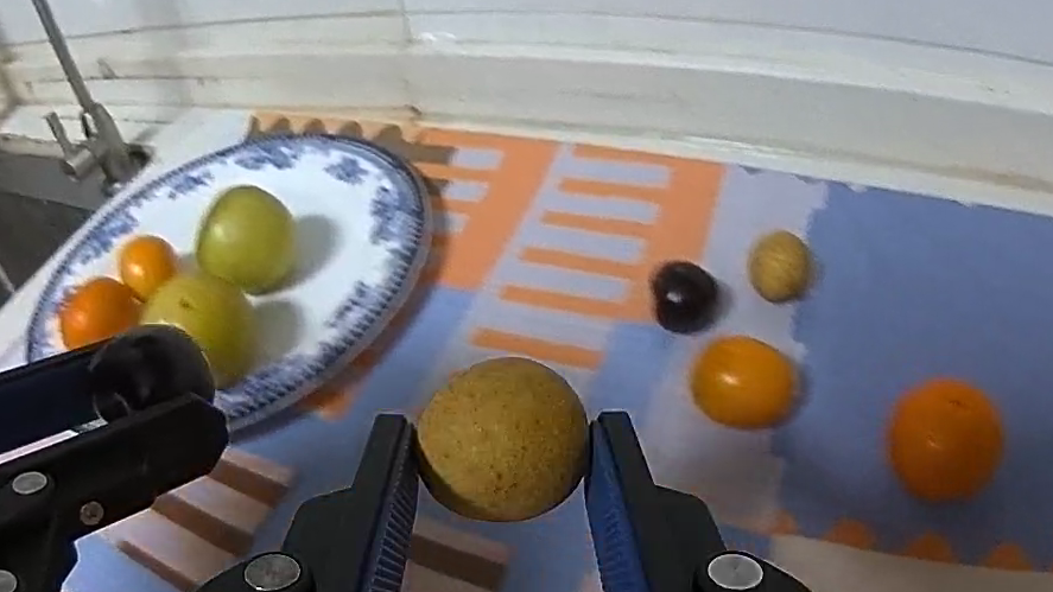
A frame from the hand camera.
object width the yellow fruit at 505,435 - 27 mm.
which nearer the orange at 947,430 vs the yellow fruit at 505,435 - The yellow fruit.
the blue-and-white plate z-depth - 367 mm.
